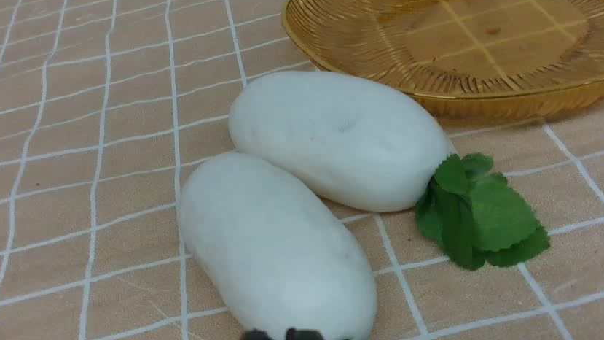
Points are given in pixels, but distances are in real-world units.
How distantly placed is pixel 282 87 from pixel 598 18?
0.22 meters

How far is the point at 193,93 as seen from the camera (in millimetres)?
437

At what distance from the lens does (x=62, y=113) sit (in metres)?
0.44

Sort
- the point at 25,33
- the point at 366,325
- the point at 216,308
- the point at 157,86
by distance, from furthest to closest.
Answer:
the point at 25,33, the point at 157,86, the point at 216,308, the point at 366,325

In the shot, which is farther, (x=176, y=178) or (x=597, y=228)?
(x=176, y=178)

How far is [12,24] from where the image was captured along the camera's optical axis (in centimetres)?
58.3

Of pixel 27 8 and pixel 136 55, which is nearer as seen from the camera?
pixel 136 55

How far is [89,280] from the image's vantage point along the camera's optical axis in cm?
30.9

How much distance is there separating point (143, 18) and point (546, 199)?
0.37 meters

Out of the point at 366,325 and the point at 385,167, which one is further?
the point at 385,167

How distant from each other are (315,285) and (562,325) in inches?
3.81

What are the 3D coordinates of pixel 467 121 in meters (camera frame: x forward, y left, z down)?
(0.352, -0.086, -0.025)

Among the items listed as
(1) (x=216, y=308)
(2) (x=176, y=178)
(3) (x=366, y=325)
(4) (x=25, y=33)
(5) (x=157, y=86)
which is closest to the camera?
(3) (x=366, y=325)

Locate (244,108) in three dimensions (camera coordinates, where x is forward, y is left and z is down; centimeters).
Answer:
(33.7, 2.9, -3.1)

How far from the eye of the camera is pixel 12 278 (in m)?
0.32

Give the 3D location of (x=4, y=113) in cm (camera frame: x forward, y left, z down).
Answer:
(45.7, 20.9, -4.0)

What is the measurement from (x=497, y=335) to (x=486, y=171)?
7.3 centimetres

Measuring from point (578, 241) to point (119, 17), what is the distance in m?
0.41

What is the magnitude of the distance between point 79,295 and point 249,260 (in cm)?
10.4

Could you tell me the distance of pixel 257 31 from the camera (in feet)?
1.61

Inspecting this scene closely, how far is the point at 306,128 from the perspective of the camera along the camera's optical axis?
306 mm

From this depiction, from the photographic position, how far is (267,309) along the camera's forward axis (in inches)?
9.29

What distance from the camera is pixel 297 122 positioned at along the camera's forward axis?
12.22 inches
